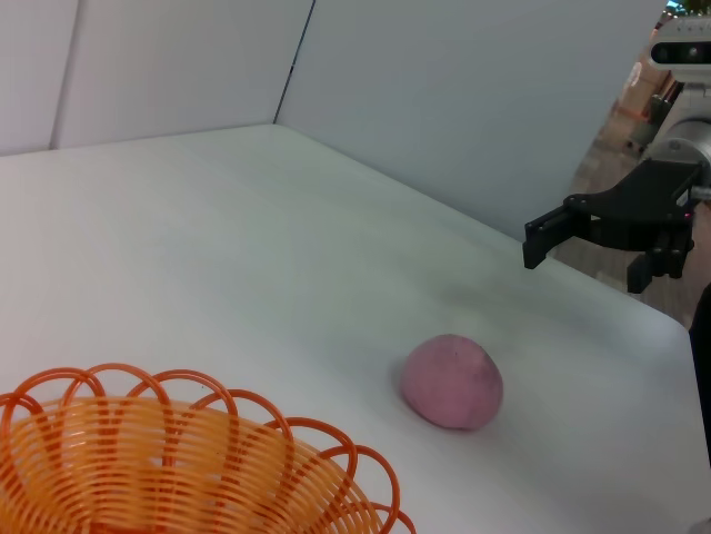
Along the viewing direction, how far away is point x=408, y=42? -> 81.6 centimetres, roughly.
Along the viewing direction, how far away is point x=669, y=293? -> 292.4 centimetres, roughly.
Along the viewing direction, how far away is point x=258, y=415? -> 35.9 centimetres, roughly.
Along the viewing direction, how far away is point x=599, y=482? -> 42.5 centimetres, roughly.
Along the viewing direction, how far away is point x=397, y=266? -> 61.5 centimetres, roughly.
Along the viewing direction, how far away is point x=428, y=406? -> 40.4 centimetres, roughly.
